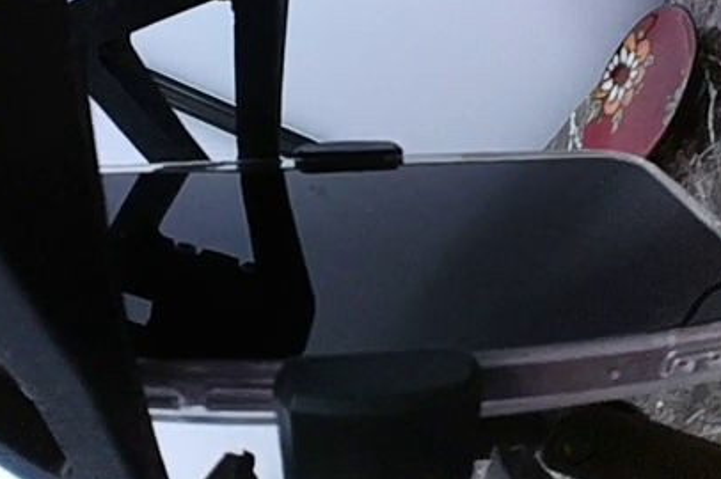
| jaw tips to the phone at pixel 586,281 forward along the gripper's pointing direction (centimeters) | 1.4 |
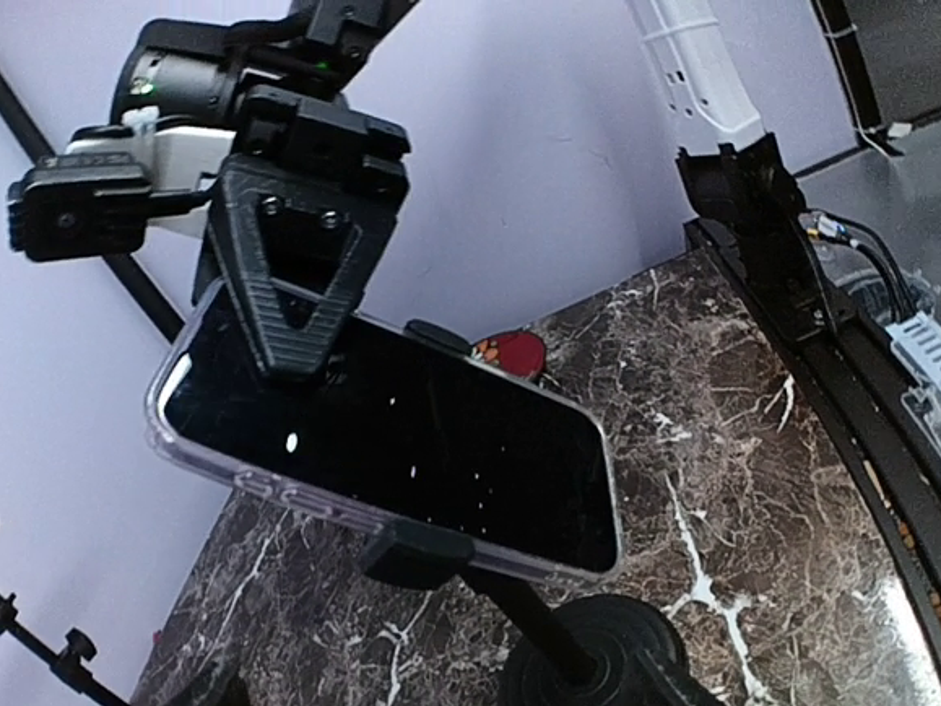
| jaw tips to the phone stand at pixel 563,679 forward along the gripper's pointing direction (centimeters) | 12.7 |
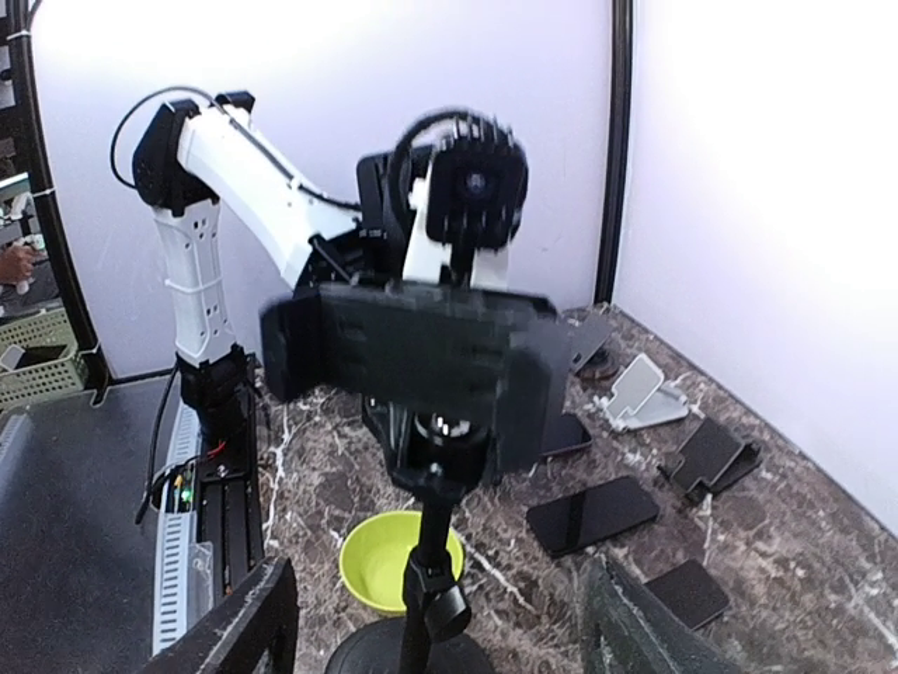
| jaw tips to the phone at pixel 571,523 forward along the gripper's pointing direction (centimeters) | 29.0 |
